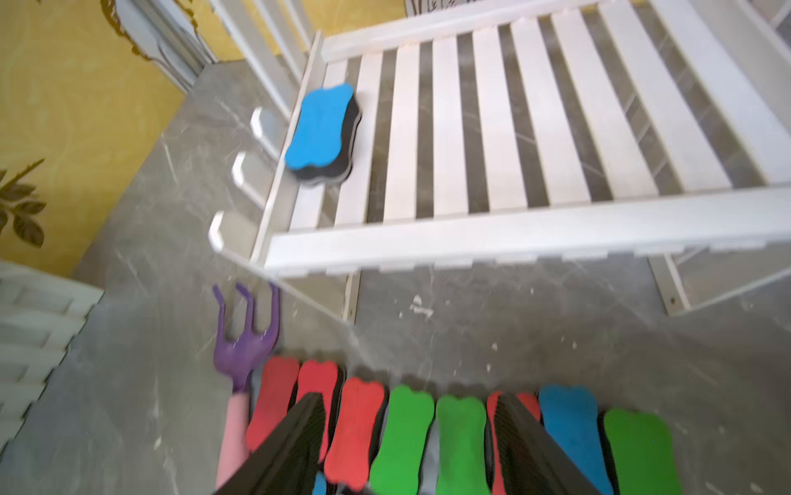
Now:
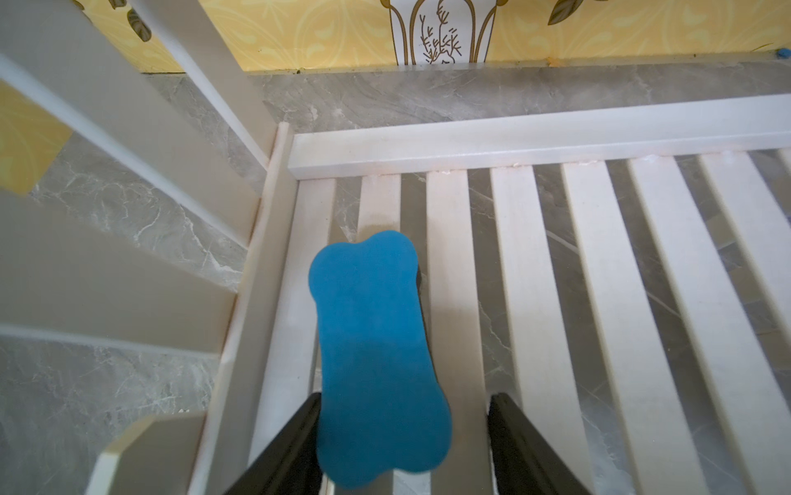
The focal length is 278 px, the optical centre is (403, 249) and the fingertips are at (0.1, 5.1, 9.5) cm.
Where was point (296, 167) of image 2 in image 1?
[324, 53]
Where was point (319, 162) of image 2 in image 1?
[337, 48]
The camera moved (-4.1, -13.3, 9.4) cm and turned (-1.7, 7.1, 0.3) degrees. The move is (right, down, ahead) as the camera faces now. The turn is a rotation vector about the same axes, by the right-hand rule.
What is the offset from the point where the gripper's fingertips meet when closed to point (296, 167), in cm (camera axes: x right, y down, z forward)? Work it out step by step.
Match in image 1: (324, 53)
Lens distortion: small, but non-square pixels can throw off triangulation
Depth ≈ 13.5 cm
Right of the camera ≈ -5.2 cm
Down from the camera ≈ -3.7 cm
Offset = (right, down, depth) − fingertips = (-5.2, -3.7, 13.5) − (0.1, 5.1, 9.5) = (-5.3, -8.8, 4.0) cm
Would closing now pinch that exact spot? no
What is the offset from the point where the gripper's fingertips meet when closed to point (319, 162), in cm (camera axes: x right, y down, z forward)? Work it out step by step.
Match in image 1: (337, 48)
Lens distortion: small, but non-square pixels can throw off triangulation
Depth ≈ 13.5 cm
Right of the camera ≈ -4.1 cm
Down from the camera ≈ -4.0 cm
Offset = (right, down, depth) − fingertips = (-4.1, -4.0, 13.5) − (0.1, 5.1, 9.5) = (-4.2, -9.1, 4.0) cm
Would closing now pinch that exact spot? no
